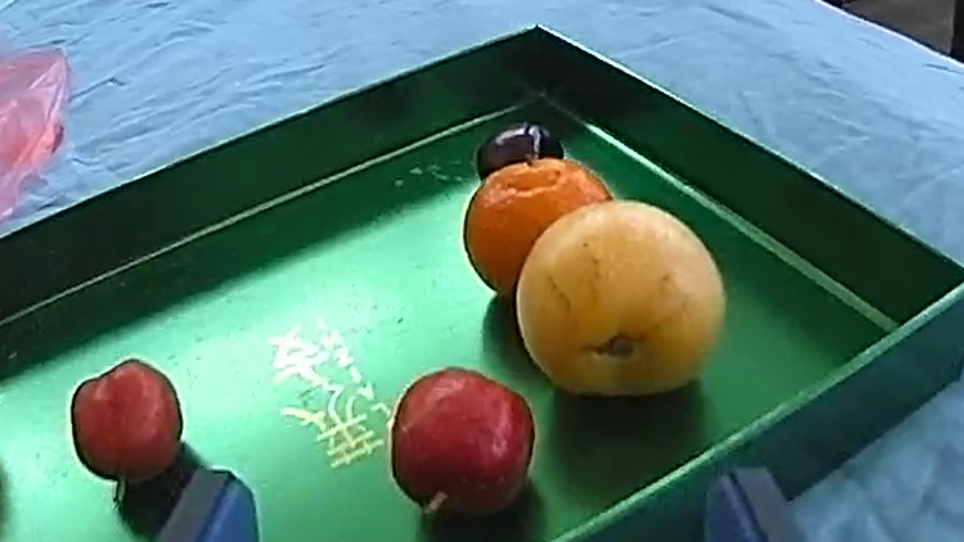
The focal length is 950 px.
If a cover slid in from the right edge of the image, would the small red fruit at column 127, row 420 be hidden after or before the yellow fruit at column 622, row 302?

after

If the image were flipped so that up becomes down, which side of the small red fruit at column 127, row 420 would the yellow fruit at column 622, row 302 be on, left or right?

right

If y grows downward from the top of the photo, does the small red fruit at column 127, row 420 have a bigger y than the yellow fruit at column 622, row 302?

yes

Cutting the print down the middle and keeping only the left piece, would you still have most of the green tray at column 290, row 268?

yes

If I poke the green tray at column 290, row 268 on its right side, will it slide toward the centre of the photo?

no

